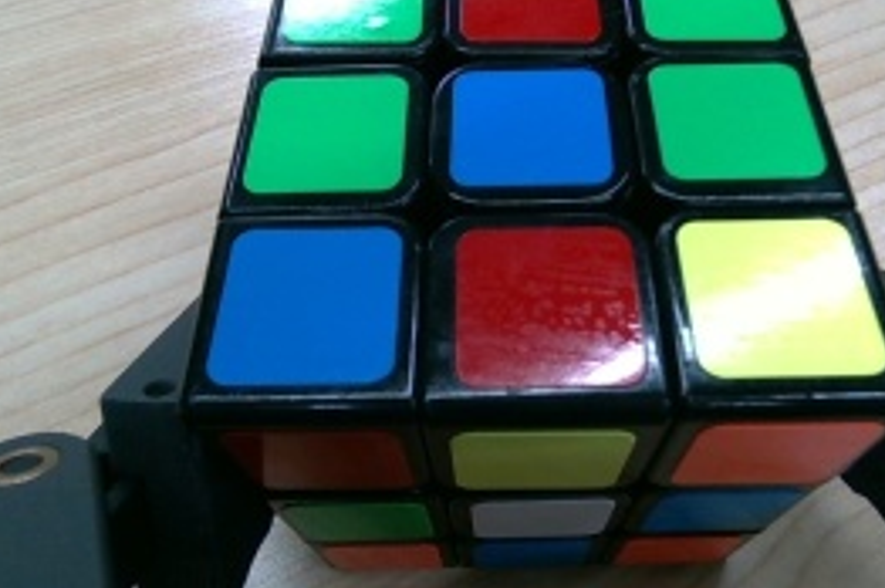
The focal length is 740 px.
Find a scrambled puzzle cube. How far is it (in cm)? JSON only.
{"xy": [548, 356], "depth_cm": 5.6}
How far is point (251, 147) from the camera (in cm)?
6.7
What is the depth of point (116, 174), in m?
0.141
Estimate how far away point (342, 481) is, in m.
0.065
